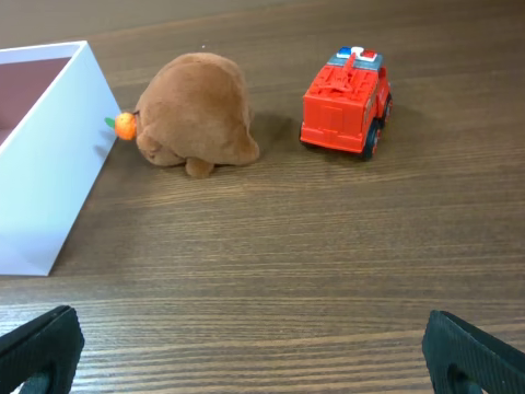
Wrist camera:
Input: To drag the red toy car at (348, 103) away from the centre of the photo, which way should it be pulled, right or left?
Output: right
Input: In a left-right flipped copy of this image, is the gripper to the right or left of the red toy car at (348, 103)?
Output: right
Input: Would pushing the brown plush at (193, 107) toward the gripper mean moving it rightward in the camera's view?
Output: yes
